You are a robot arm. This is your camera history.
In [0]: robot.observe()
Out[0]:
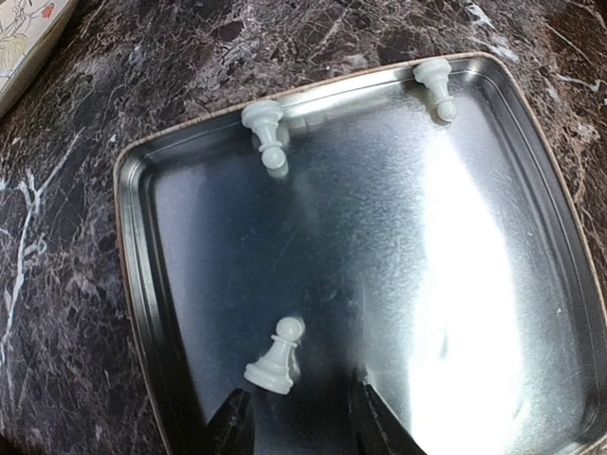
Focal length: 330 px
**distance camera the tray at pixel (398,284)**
106 mm

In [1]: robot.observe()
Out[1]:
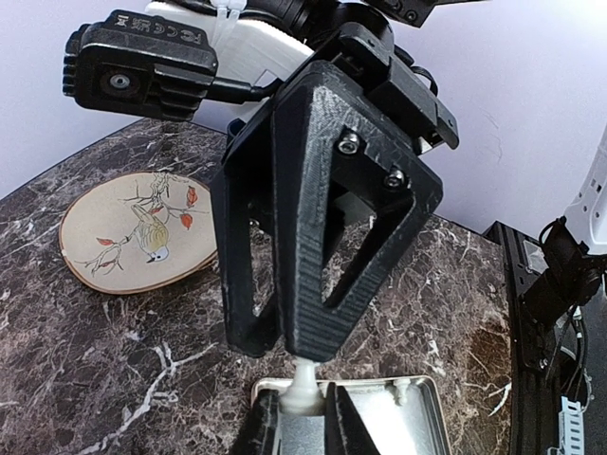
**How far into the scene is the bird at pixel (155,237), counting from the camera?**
343 mm

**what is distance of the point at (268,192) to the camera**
143 mm

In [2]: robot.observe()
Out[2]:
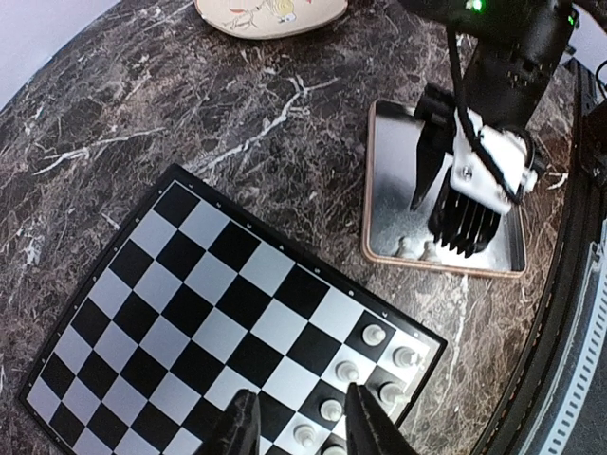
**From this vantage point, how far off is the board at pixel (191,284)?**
242 mm

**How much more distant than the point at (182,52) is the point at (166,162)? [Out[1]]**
384 mm

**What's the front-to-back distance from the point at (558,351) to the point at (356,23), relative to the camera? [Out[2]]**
125 mm

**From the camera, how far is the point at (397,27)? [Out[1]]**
417 mm

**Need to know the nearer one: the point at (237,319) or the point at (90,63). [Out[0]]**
the point at (237,319)

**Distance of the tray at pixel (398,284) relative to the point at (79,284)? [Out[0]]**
134 mm

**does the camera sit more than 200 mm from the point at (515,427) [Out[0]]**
no

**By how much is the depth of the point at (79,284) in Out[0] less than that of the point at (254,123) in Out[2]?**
187 mm

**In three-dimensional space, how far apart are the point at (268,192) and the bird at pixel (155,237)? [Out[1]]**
248 mm

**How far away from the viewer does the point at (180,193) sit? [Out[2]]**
266 mm

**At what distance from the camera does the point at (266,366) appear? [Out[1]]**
269 mm

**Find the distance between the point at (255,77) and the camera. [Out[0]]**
134 mm

